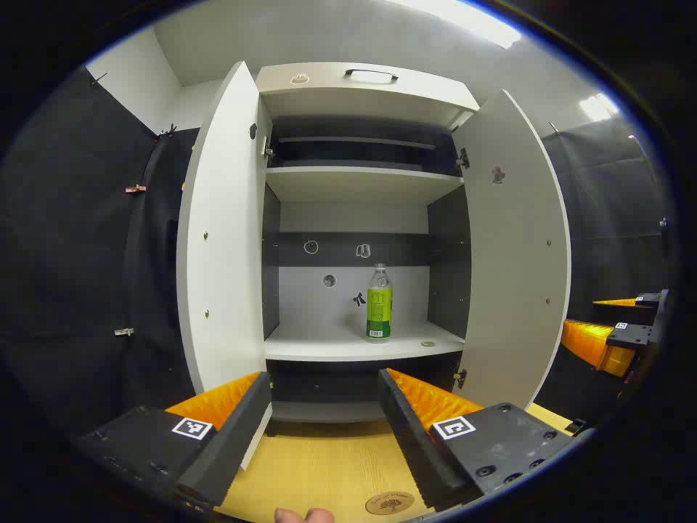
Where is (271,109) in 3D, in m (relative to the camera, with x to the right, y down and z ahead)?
(-0.165, -0.404, 0.408)

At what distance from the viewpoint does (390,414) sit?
0.350ft

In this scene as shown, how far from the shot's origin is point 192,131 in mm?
823

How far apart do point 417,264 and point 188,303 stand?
0.684m

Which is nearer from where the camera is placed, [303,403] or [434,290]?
[303,403]

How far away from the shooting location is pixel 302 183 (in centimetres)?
54.8

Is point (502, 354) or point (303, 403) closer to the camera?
point (502, 354)

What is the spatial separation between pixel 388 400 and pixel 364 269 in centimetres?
61.5

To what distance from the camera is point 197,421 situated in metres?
0.062

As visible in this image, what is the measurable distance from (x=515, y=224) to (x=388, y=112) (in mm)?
397

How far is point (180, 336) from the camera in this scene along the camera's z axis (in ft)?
2.500

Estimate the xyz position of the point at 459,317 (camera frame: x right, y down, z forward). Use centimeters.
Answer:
(29.1, 16.0, 54.0)

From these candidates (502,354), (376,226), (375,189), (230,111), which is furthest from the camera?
(376,226)

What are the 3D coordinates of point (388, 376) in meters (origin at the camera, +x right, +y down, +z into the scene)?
(0.029, 0.088, 0.139)

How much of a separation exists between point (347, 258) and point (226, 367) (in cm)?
52.9

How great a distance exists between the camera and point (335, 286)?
718 mm

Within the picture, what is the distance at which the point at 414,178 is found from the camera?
1.702ft

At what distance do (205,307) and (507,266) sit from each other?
489 millimetres

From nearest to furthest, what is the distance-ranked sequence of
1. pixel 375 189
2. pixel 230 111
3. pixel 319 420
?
1. pixel 230 111
2. pixel 319 420
3. pixel 375 189

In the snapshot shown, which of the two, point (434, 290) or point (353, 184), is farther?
point (434, 290)

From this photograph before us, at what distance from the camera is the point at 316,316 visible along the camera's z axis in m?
0.708

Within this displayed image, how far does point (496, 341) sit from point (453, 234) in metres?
0.340

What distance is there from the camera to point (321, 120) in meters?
0.479
